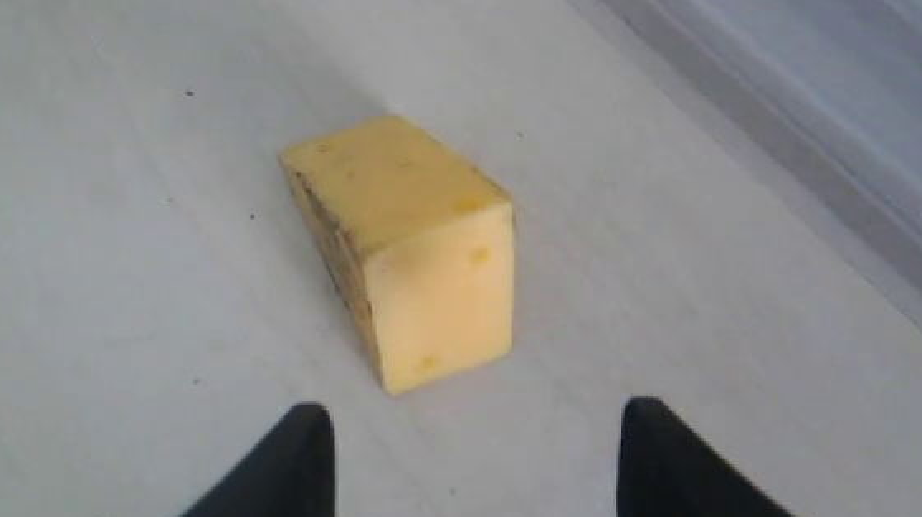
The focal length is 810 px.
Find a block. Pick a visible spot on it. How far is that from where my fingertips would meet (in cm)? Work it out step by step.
Where the fingertips would meet: at (480, 456), depth ≈ 12.0 cm
Block: at (412, 228), depth ≈ 15.4 cm
Ahead = object depth - fingertip depth = 15.4 - 12.0 = 3.4 cm
Right of the fingertips ≈ -1.3 cm
Down from the fingertips ≈ -3.4 cm
Total distance = √(ahead² + right² + down²) = √(3.4² + (-1.3)² + (-3.4)²) = 5.0 cm
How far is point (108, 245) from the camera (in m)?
0.192
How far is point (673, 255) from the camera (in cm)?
21.1
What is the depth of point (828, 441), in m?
0.195
